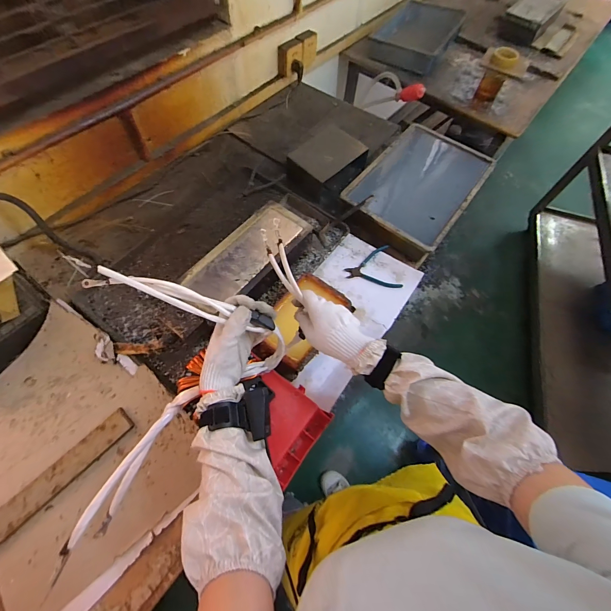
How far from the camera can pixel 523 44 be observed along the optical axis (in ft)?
4.723

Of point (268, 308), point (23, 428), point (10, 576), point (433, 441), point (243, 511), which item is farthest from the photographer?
point (23, 428)

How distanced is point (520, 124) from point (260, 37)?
1.001 metres

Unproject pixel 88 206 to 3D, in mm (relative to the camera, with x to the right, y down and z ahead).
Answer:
(-602, -276, 844)

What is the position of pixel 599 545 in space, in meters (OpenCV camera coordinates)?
(0.219, 0.178, 0.226)

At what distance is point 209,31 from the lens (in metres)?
0.865

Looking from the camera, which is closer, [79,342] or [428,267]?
[79,342]

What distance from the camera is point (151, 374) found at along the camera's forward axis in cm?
63.5

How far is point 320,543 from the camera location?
1.838ft

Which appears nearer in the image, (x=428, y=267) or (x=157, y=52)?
(x=157, y=52)

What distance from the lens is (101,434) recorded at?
61.8 centimetres

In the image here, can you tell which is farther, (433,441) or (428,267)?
(428,267)

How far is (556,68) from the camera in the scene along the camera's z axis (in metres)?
1.367

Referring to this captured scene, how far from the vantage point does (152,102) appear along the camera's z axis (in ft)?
2.761

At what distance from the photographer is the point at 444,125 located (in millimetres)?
2174

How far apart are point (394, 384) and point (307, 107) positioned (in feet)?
3.731

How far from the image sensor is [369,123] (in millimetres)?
1113

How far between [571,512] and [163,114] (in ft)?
3.778

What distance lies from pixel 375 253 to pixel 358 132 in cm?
57.9

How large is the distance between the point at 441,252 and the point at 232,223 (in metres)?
1.616

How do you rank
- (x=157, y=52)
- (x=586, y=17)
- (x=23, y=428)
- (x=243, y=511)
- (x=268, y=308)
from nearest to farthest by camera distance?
(x=243, y=511), (x=268, y=308), (x=23, y=428), (x=157, y=52), (x=586, y=17)

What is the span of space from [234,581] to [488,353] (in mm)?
1857

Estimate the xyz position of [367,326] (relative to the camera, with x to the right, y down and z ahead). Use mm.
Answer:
(150, 50, 733)
